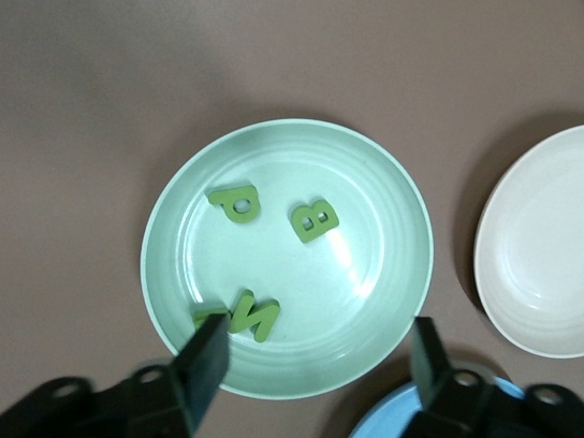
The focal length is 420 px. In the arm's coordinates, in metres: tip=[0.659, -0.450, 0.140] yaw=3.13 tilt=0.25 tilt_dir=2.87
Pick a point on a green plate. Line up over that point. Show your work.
Green plate: pixel (396, 204)
Going straight down, the gripper lands at: (286, 246)
Error right in the picture ≈ 0.080 m
Error up in the picture ≈ 0.028 m
Picture right, in the arm's axes = (cos(yaw), sin(yaw)) = (cos(3.13), sin(3.13)) = (-1.000, 0.012)
Picture up, in the arm's axes = (-sin(yaw), cos(yaw)) = (-0.012, -1.000)
Move = error right * picture right + error up * picture up = 0.080 * (-1.000, 0.012) + 0.028 * (-0.012, -1.000) = (-0.080, -0.027) m
New position = tip + move = (0.659, -0.450) + (-0.080, -0.027) = (0.579, -0.477) m
Length of the move = sqrt((-0.080)^2 + (-0.027)^2) = 0.084 m
Already lined up (within 0.02 m)? 0.084 >= 0.02, so no
